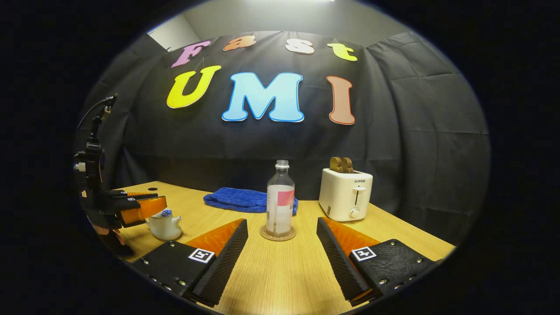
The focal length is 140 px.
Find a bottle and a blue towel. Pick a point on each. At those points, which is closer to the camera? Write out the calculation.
Bottle: at (281, 187), depth: about 26.9 cm
Blue towel: at (243, 200), depth: about 45.0 cm
Depths: 26.9 < 45.0
Closer: bottle
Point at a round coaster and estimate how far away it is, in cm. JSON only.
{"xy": [265, 234], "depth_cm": 28.6}
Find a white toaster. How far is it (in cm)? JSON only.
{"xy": [344, 193], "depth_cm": 33.6}
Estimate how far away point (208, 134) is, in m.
0.541
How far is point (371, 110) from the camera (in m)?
0.579
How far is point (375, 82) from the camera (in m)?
0.578
